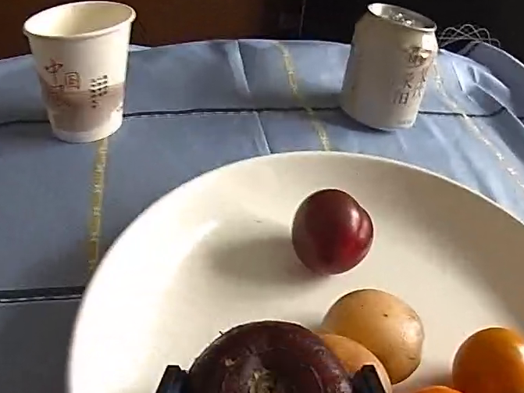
direct distance the white plate located at (204, 262)–the can located at (390, 65)	20.8 centimetres.
required jaw opening for the red fruit located at (334, 230)	3.9 centimetres.
the white plate z distance from camera	22.6 centimetres.
the paper cup vs the can farther	The can.
the red fruit located at (334, 230) depth value	22.0 centimetres.
